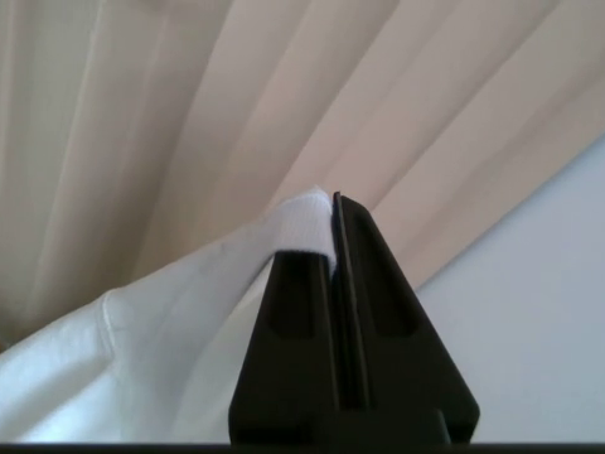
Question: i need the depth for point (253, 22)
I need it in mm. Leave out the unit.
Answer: 501

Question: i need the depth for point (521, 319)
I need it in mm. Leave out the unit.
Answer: 670

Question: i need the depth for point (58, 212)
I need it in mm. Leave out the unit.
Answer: 758

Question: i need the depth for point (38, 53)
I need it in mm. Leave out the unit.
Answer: 547

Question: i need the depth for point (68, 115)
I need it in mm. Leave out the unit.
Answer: 610

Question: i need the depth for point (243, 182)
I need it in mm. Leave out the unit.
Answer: 699

